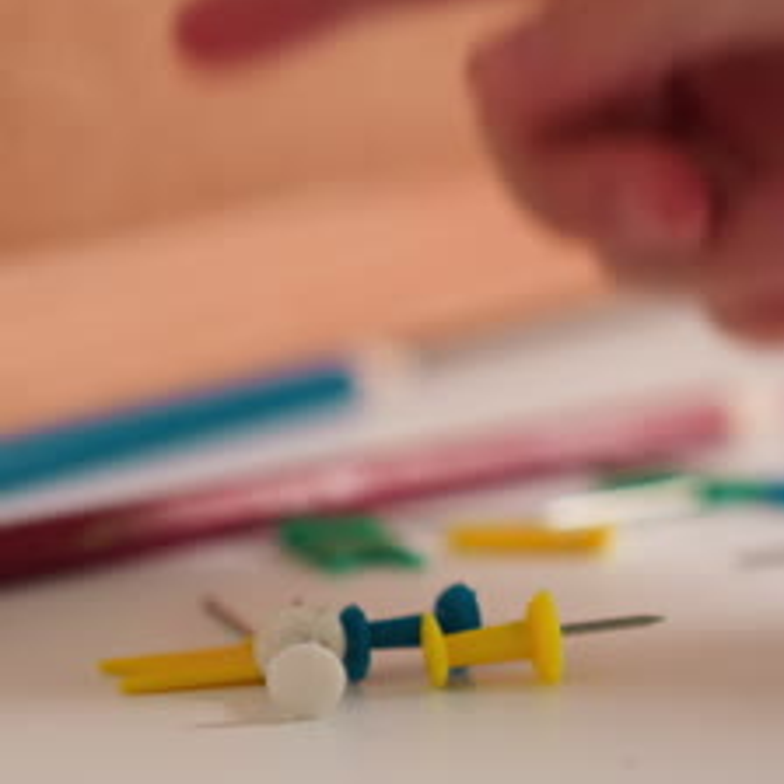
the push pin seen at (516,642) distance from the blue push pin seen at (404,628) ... 1.0 cm.
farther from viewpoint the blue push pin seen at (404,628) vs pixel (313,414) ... Pixel (313,414).
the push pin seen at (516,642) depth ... 26.0 cm.
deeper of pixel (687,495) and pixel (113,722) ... Pixel (687,495).
